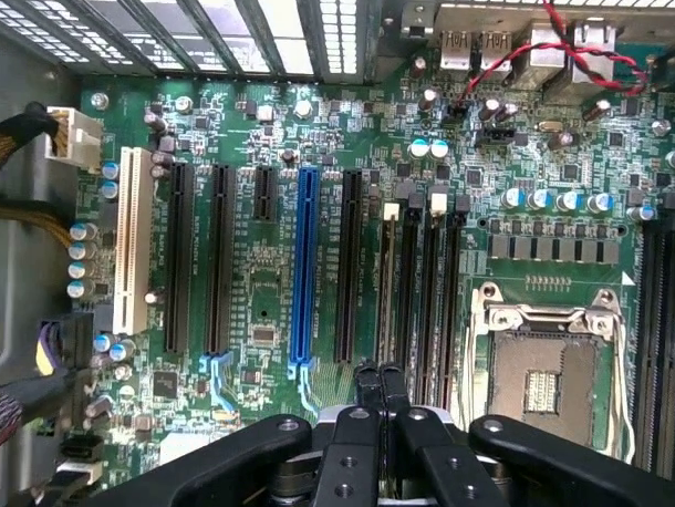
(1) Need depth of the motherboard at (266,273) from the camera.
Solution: 0.211 m
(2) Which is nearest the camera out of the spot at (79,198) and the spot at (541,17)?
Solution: The spot at (541,17)
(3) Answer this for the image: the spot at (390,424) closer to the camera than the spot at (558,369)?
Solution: Yes
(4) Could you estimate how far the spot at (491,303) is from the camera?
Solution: 0.204 m
